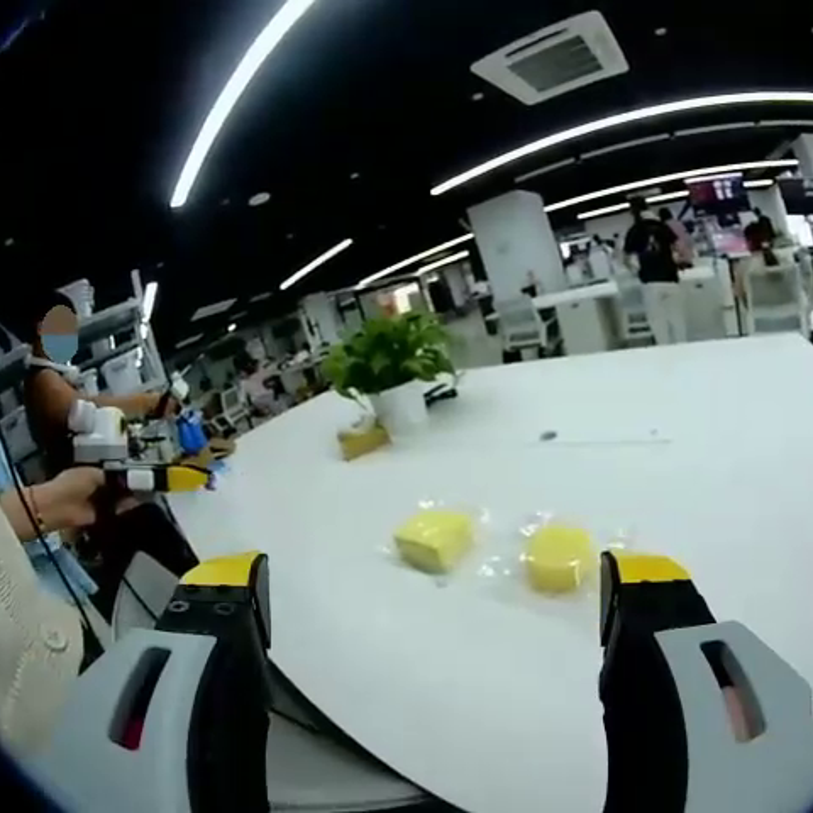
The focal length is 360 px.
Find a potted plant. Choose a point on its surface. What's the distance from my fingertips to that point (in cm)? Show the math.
Where the fingertips would meet: at (462, 546), depth ≈ 12.8 cm
Potted plant: at (393, 354), depth ≈ 92.6 cm
Ahead = object depth - fingertip depth = 92.6 - 12.8 = 79.8 cm
Right of the fingertips ≈ -11.3 cm
Down from the fingertips ≈ -17.4 cm
Distance = sqrt(ahead^2 + right^2 + down^2) = sqrt(79.8^2 + (-11.3)^2 + (-17.4)^2) = 82.5 cm
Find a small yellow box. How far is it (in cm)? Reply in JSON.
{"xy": [436, 537], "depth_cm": 42.7}
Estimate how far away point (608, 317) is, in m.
3.09
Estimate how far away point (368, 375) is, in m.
0.93
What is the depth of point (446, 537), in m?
0.42
